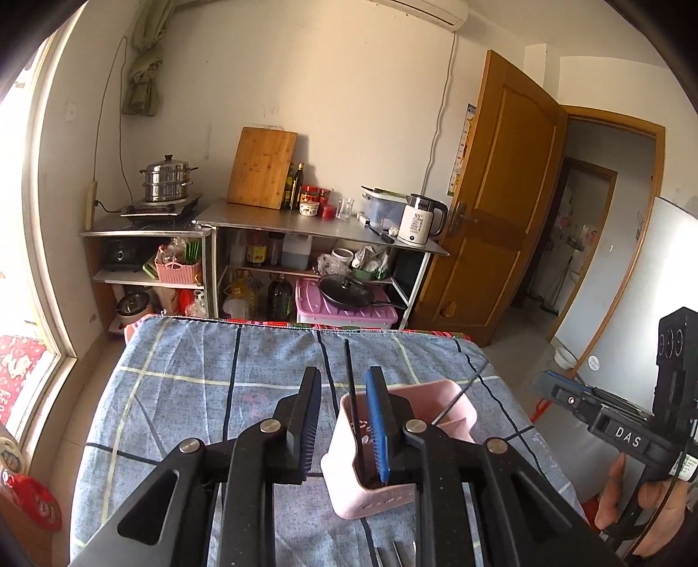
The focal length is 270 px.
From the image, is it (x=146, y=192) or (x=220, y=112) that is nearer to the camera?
(x=146, y=192)

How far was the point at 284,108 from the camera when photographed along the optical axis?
114.8 centimetres

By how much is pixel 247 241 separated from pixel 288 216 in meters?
0.280

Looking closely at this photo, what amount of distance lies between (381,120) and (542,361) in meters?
2.378

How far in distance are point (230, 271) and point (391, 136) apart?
122.4 cm

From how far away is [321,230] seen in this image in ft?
3.861

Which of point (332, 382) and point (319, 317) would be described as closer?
point (332, 382)

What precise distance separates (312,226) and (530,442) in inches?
45.70

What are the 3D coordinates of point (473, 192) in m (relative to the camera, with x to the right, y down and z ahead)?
(0.684, -0.607, 1.238)

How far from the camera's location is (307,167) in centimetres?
136.1

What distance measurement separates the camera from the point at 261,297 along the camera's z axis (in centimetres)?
163.3

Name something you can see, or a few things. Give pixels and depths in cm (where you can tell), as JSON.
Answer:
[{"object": "table stand metal shelves", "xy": [314, 227], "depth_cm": 119.8}, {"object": "blue checked tablecloth", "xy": [196, 393], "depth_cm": 35.4}, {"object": "wooden door", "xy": [493, 196], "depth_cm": 126.3}, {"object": "pink utensil holder", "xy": [371, 441]}, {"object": "black chopstick", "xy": [352, 393]}]

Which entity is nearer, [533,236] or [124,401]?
[124,401]

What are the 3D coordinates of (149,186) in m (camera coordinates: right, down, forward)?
(-0.929, -0.560, 0.923)

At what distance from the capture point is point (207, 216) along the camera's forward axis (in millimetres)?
1042

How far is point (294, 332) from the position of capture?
0.531m

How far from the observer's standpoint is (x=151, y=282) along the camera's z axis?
103.1 cm

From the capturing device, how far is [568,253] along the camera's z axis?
276.3cm
